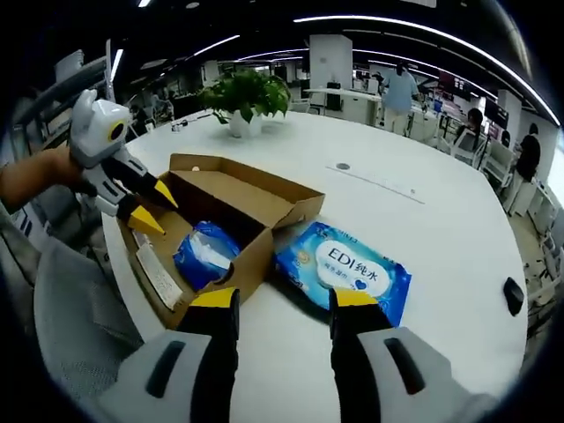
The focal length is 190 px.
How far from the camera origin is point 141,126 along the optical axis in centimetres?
361.6

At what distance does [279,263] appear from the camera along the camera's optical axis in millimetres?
224

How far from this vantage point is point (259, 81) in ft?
1.88

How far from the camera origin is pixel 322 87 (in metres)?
4.54

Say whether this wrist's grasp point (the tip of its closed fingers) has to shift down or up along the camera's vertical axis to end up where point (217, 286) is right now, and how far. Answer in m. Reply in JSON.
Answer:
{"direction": "down", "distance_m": 0.023}

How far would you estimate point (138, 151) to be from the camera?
2.720ft

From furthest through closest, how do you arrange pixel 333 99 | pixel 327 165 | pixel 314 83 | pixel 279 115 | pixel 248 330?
pixel 314 83 > pixel 333 99 > pixel 279 115 > pixel 327 165 > pixel 248 330

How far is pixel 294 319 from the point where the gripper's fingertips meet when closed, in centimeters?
11.9

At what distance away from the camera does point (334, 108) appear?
3.94 m

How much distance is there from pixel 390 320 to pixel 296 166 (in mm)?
440

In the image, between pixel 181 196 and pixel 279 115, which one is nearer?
pixel 181 196

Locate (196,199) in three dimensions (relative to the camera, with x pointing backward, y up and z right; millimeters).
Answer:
(-305, 15, -153)

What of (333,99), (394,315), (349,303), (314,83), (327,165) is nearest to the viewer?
(349,303)

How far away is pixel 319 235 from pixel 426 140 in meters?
2.94

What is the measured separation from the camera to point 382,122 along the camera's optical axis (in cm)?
235.9

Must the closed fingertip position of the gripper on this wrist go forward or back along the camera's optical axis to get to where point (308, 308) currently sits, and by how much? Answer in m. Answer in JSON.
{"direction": "forward", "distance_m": 0.091}

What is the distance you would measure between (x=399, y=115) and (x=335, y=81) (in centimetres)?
329.3

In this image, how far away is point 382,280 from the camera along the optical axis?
0.675 ft

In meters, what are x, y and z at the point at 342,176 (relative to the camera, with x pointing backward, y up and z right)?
(-0.463, 0.082, 0.154)

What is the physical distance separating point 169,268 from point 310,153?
50.5 centimetres

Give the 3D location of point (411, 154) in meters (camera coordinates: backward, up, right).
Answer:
(-0.597, 0.215, 0.515)

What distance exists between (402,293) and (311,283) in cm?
12.5

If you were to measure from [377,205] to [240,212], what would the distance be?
0.969 feet

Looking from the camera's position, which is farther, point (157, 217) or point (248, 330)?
point (157, 217)

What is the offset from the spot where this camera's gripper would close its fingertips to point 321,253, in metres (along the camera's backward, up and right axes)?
(-0.112, -0.005, 0.040)

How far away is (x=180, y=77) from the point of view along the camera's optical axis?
437.7 cm

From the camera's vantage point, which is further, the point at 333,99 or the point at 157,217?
the point at 333,99
